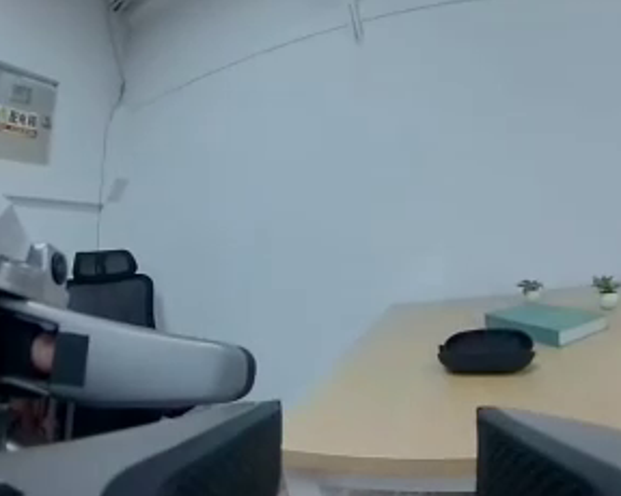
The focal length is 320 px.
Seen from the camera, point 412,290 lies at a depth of 133.9 cm.
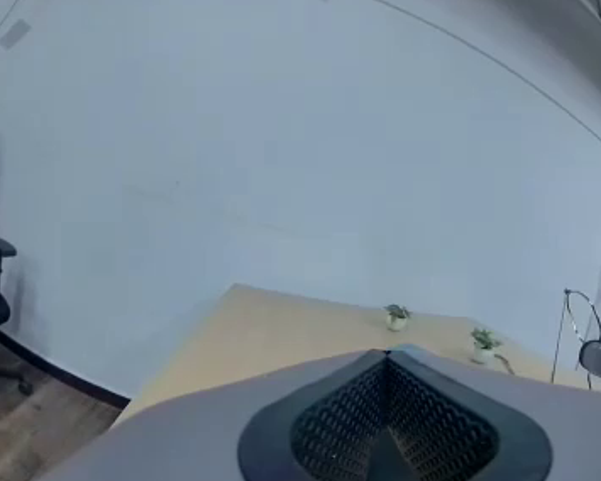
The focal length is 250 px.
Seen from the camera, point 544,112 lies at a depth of 92.4 cm.
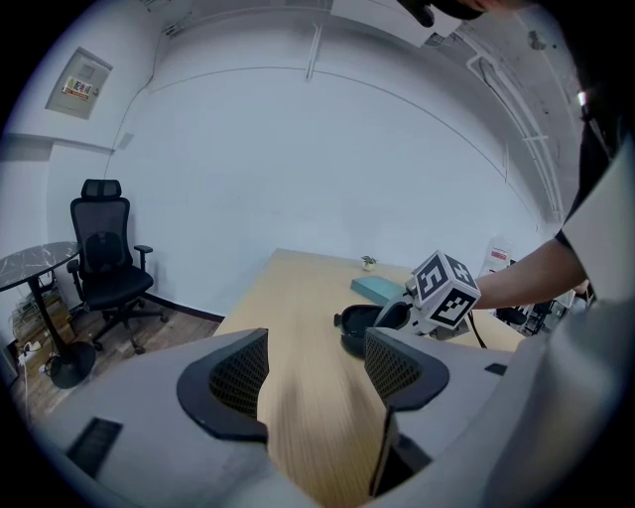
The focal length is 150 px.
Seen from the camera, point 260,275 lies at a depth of 50.3 cm.
